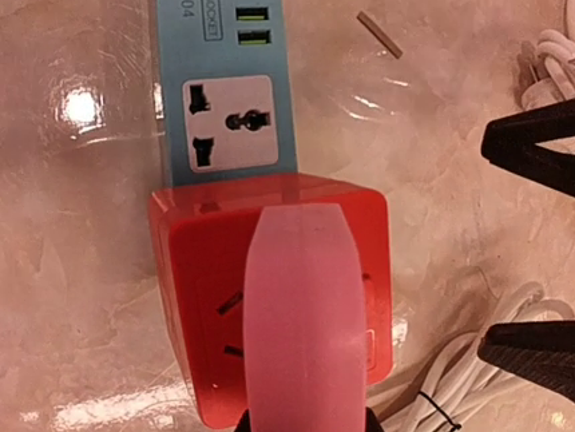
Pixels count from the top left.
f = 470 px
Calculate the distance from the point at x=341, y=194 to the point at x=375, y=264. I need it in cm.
2.1

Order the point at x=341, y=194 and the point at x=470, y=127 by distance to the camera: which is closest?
point at x=341, y=194

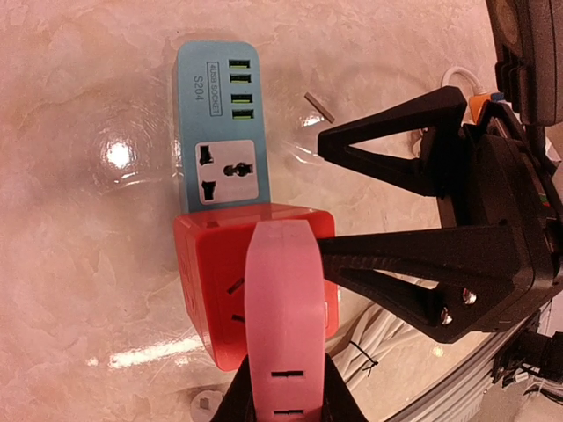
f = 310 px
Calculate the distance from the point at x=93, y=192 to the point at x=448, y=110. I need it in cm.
20.0

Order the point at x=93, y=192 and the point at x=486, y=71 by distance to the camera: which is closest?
point at x=93, y=192

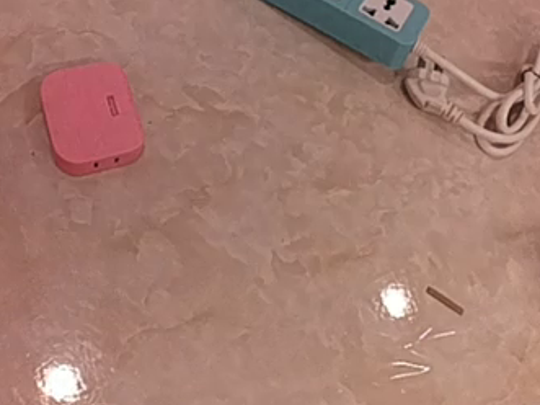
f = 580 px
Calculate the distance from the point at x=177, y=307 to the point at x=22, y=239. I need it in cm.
9.5

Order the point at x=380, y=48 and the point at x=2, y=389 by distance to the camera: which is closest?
point at x=2, y=389

